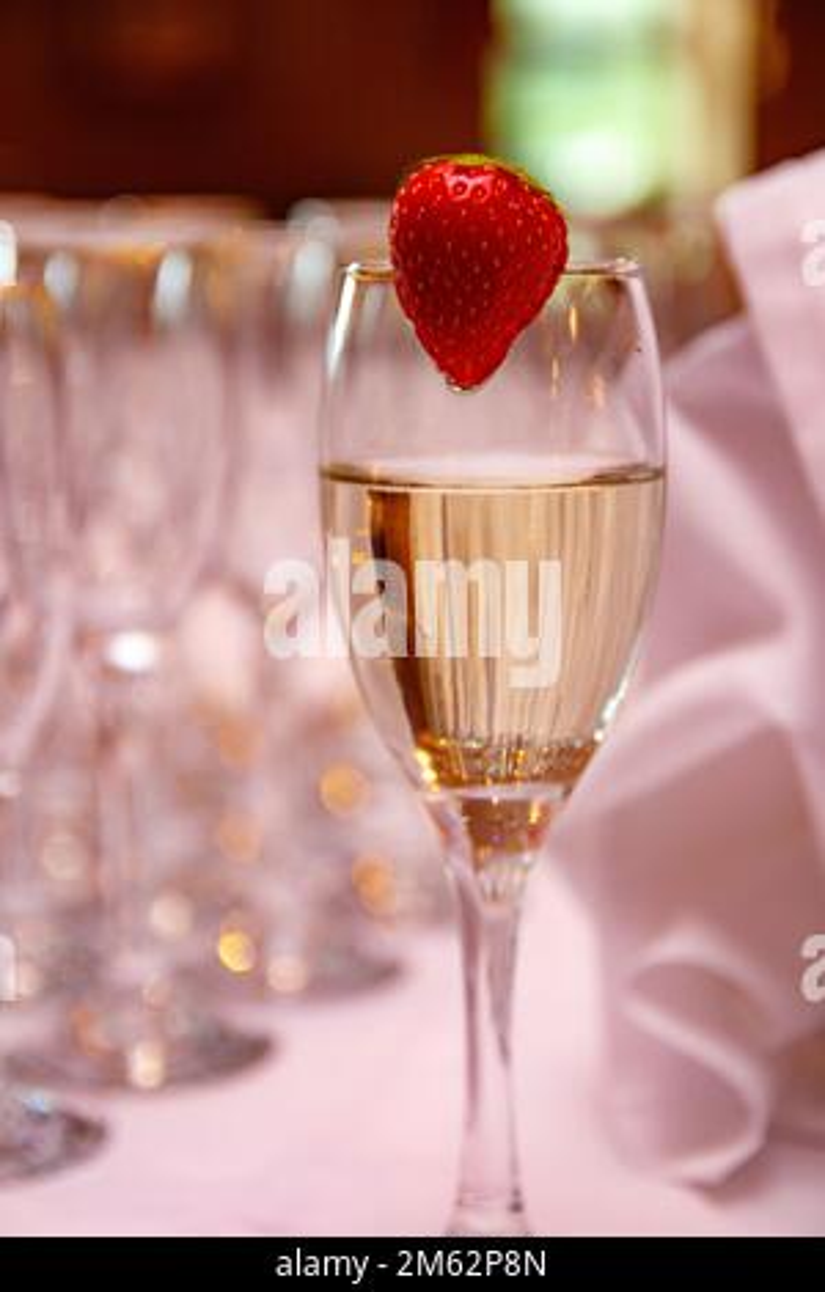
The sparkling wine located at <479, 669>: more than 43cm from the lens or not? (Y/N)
Y
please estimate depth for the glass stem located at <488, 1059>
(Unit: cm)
60.9
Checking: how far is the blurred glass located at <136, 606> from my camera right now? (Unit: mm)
775
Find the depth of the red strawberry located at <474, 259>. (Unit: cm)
56.0
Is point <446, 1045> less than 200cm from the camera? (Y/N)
Y
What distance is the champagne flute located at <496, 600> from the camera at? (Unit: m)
0.581
